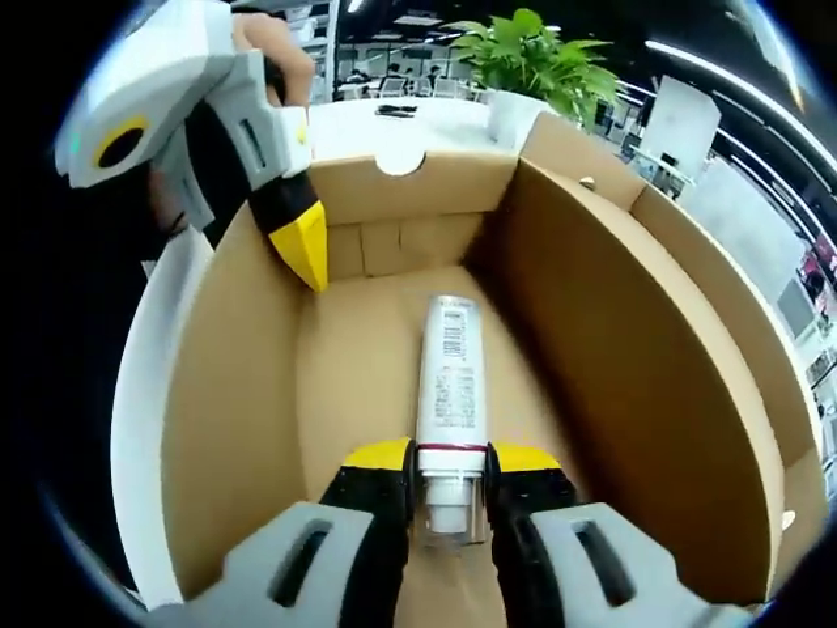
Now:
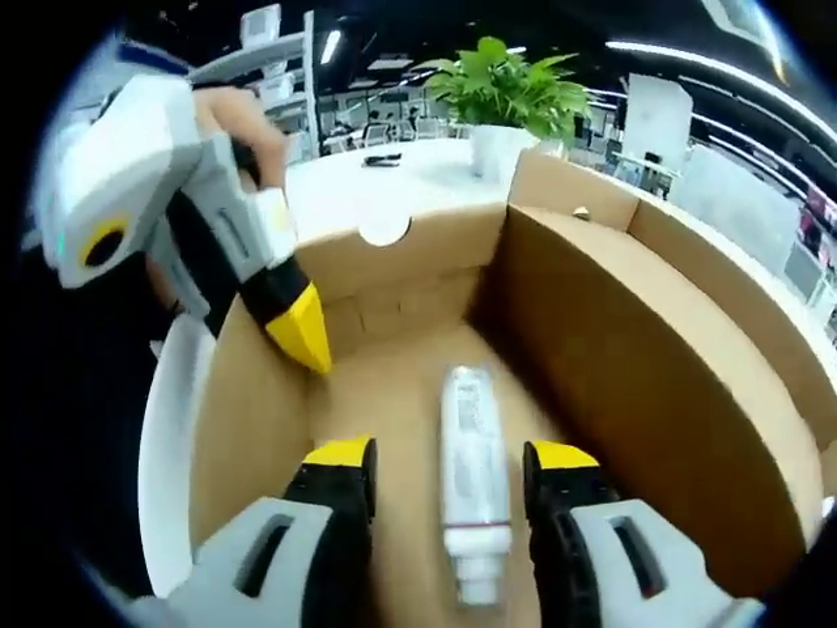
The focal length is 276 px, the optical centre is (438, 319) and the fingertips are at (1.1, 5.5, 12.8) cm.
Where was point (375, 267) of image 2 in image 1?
[384, 197]
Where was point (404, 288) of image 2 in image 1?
[407, 224]
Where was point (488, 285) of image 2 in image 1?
[487, 235]
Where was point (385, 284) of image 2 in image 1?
[390, 216]
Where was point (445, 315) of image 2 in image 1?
[442, 257]
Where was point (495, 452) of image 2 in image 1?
[474, 382]
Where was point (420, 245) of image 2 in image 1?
[430, 181]
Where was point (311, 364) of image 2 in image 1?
[309, 280]
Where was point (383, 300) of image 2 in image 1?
[386, 231]
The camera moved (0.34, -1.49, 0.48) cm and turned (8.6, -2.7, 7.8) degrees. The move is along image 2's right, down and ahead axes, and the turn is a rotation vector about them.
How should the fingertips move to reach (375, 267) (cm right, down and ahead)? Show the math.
Same point in image 1: (384, 197)
Lens distortion: too large to triangulate
Estimated depth ≈ 15.1 cm
Right of the camera ≈ -3.5 cm
Down from the camera ≈ -3.0 cm
Offset = (right, down, depth) - fingertips = (-3.5, -3.0, 15.1) - (1.1, 5.5, 12.8) = (-4.6, -8.5, 2.3) cm
If I closed now, would that point be between the fingertips? no
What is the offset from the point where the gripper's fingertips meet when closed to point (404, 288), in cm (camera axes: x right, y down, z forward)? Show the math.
Same point in image 1: (407, 224)
Lens distortion: too large to triangulate
Estimated depth ≈ 16.8 cm
Right of the camera = (x - centre x) × depth / focal length = (404 - 438) × 16.8 / 276 = -2.1 cm
Down from the camera = (y - centre y) × depth / focal length = (288 - 319) × 16.8 / 276 = -1.9 cm
Offset = (right, down, depth) - fingertips = (-2.1, -1.9, 16.8) - (1.1, 5.5, 12.8) = (-3.2, -7.4, 4.0) cm
If I closed now, would that point be between the fingertips? no
